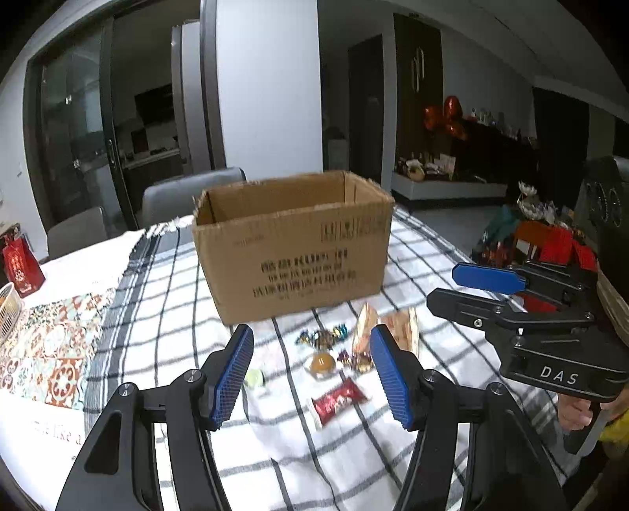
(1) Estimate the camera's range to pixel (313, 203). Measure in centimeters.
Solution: 39.6 centimeters
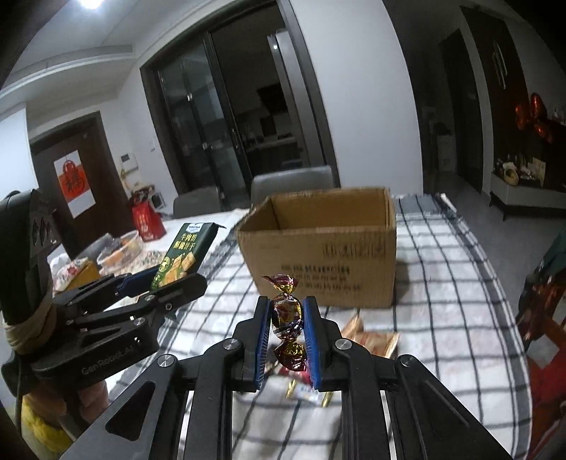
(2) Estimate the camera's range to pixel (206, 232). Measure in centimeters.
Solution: 16.5 centimeters
